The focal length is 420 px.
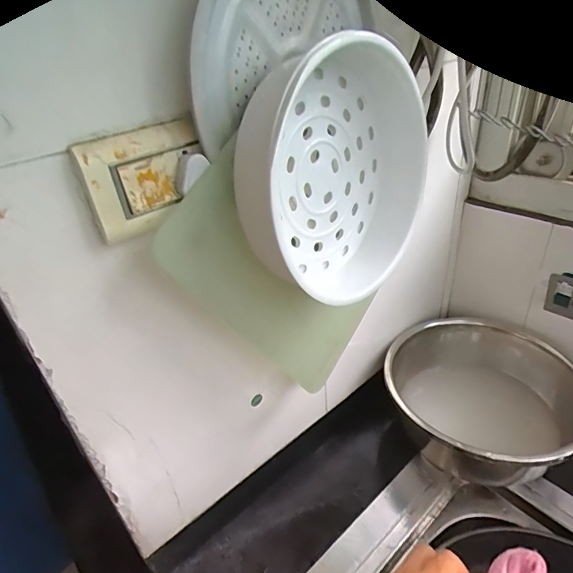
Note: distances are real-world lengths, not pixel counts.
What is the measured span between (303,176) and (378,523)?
1.513 feet

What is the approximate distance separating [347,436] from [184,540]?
0.277 meters

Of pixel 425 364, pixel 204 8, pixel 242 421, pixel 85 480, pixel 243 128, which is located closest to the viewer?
pixel 204 8

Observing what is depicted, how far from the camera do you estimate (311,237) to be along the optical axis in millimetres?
403

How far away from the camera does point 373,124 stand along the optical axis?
0.430 m

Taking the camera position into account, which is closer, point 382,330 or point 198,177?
point 198,177

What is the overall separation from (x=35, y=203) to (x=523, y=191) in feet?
2.019

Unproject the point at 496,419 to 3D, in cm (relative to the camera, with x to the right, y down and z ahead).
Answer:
(31.7, 20.1, 63.7)

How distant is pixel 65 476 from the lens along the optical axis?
1.084 metres

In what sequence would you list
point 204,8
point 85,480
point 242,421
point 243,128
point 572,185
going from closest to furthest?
point 204,8 < point 243,128 < point 242,421 < point 572,185 < point 85,480

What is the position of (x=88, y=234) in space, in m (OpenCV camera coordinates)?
(-0.145, -0.038, 0.309)

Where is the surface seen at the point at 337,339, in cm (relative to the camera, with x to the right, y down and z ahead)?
(6.1, 6.4, 50.4)

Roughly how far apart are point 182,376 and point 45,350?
0.150m

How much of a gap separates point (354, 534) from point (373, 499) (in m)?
0.057

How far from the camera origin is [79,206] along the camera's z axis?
0.970ft

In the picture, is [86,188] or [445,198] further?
[445,198]

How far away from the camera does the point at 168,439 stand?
1.539 ft

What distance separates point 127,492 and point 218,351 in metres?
0.175

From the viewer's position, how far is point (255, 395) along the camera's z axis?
0.516m

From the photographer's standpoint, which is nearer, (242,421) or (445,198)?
(242,421)

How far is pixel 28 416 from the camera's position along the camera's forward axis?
0.947 m

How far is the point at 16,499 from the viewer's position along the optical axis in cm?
103.8

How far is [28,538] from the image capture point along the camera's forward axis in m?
1.091
